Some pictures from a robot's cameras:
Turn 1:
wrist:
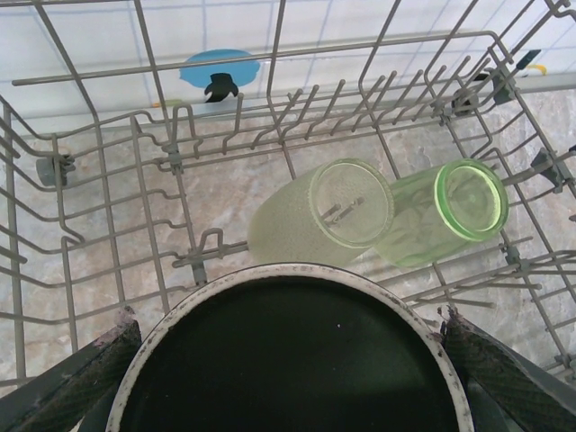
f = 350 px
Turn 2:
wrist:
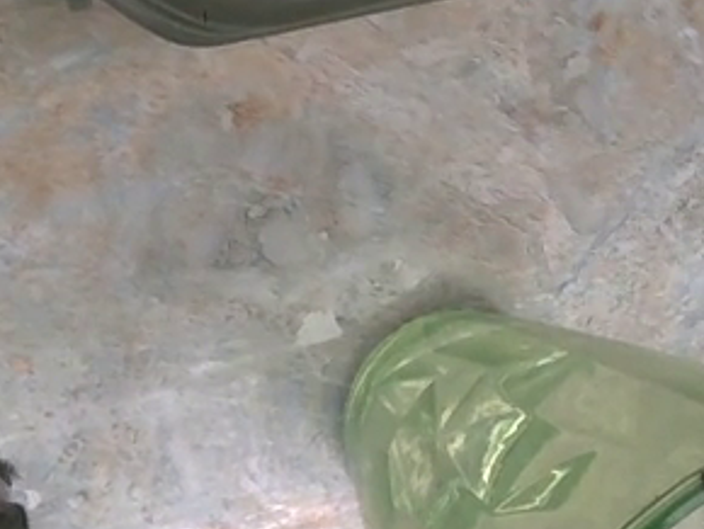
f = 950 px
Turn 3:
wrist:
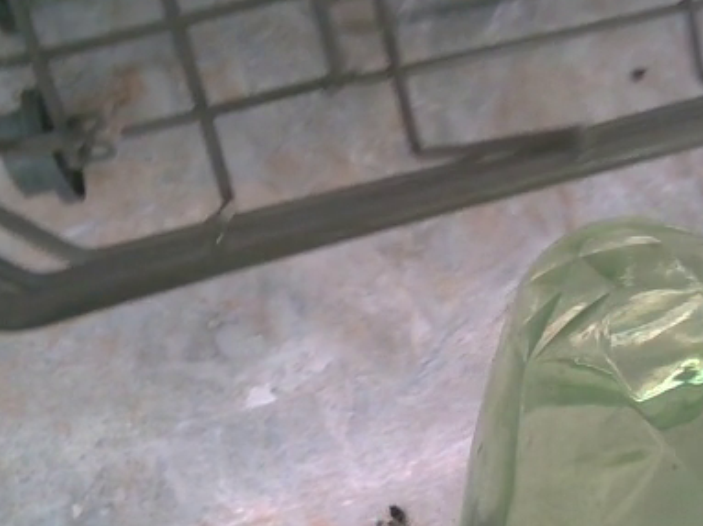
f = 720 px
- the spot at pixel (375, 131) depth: 270 mm.
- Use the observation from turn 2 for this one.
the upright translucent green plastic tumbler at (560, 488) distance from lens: 124 mm.
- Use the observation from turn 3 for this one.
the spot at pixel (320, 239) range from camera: 271 mm.
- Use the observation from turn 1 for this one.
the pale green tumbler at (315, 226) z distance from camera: 206 mm.
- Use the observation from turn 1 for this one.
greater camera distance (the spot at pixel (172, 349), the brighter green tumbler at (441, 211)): The brighter green tumbler at (441, 211).
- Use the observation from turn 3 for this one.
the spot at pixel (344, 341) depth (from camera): 277 mm.
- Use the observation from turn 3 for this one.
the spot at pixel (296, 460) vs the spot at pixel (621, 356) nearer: The spot at pixel (621, 356).
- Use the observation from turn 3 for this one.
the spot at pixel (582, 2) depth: 275 mm.
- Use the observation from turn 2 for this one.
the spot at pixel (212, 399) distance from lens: 233 mm.
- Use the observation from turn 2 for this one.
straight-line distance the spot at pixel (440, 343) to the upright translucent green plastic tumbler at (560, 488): 88 mm.
